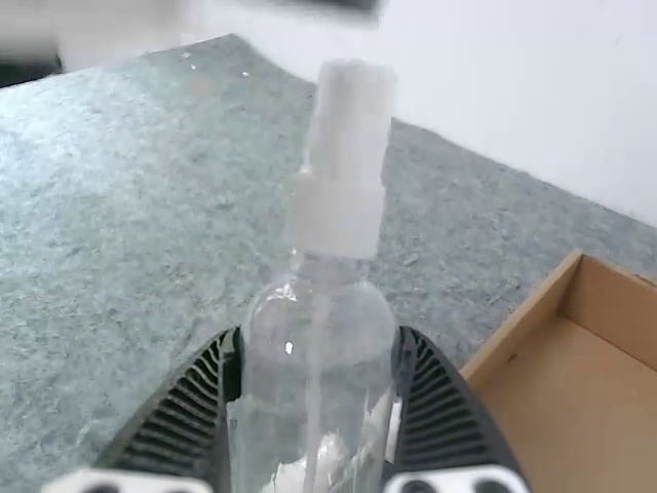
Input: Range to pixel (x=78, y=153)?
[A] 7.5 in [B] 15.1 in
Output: B
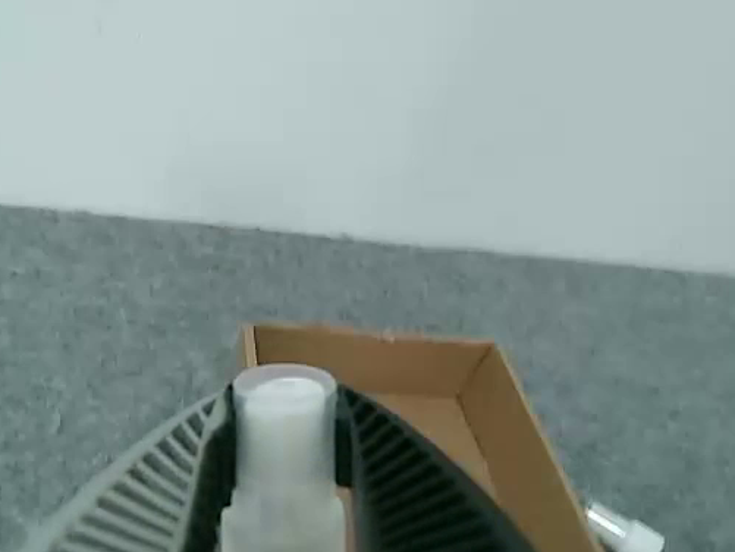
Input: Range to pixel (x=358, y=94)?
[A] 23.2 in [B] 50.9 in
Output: A
